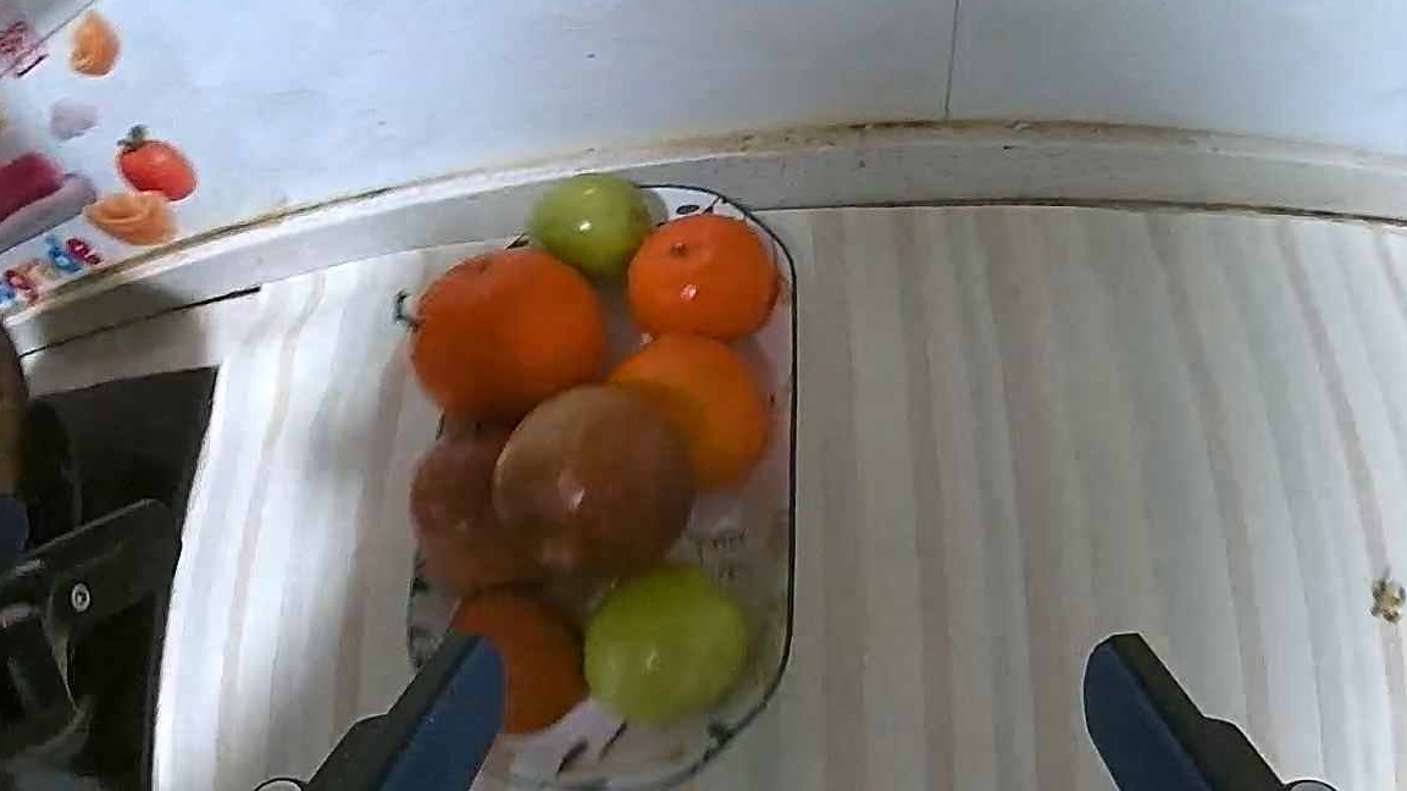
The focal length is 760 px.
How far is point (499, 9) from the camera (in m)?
0.266
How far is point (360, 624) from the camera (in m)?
0.303
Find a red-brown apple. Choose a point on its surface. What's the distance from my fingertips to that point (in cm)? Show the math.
Where the fingertips would meet: pixel (798, 637), depth: about 12.9 cm
Red-brown apple: pixel (592, 494), depth: about 22.1 cm
Forward = object depth - fingertip depth = 22.1 - 12.9 = 9.2 cm
Right of the fingertips: about -6.1 cm
Down from the fingertips: about -1.7 cm
Straight-line distance = sqrt(forward^2 + right^2 + down^2) = sqrt(9.2^2 + (-6.1)^2 + (-1.7)^2) = 11.2 cm
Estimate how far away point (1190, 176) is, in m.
0.349
